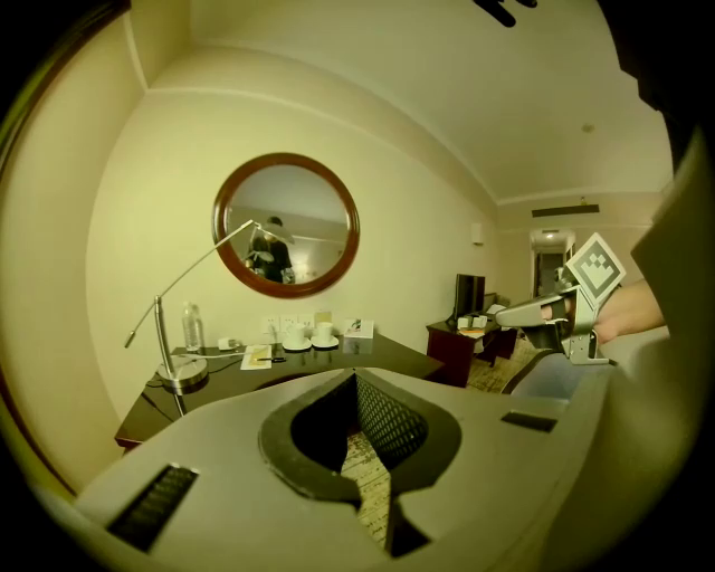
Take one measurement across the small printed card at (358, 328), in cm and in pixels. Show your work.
Real span ≈ 16.5 cm
Edge pixels: (344, 328), (372, 328)
Span in the image = 372 − 344 = 28 px
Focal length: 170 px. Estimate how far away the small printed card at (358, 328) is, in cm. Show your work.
Distance from the camera = focal length × real span / span in the image = 170 × 16.5 / 28 = 100.2 cm
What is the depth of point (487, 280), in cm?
233.9
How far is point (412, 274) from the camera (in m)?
1.334
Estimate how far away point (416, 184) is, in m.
1.337
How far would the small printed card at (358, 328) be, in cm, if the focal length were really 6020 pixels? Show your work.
Distance from the camera = focal length × real span / span in the image = 6020 × 16.5 / 28 = 3547.5 cm
